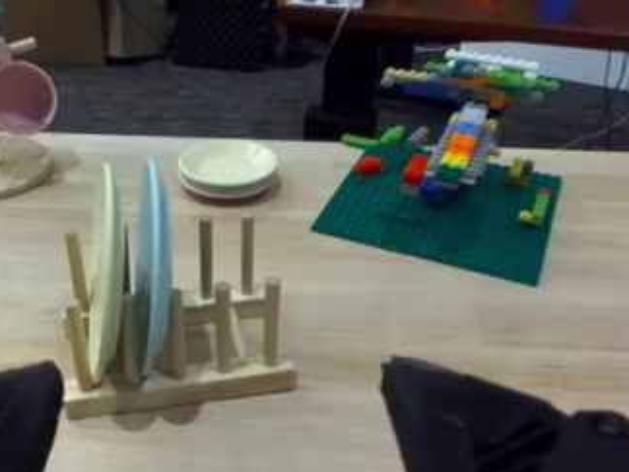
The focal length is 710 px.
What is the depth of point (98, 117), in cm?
273.6
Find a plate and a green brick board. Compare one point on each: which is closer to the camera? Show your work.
Plate: at (220, 162), depth ~ 57.8 cm
Green brick board: at (466, 234), depth ~ 51.8 cm
Comparison: 51.8 < 57.8
Closer to the camera: green brick board
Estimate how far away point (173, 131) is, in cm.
264.9
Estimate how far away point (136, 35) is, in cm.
311.2
